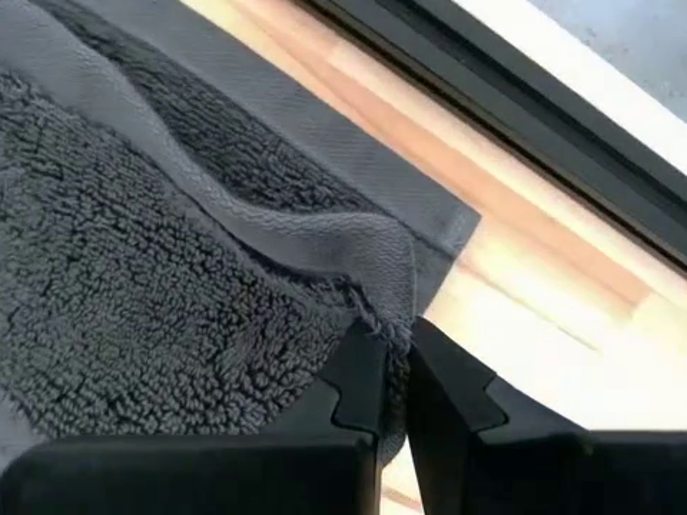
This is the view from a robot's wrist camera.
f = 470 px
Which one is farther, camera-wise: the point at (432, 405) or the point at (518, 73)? the point at (518, 73)
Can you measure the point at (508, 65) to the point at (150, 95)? 10.8 cm
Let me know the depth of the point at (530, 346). 16.8 cm
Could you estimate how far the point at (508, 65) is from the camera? 14.3 cm
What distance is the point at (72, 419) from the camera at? 13.7 cm
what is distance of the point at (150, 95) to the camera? 13.4 cm
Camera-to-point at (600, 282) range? 16.7 cm
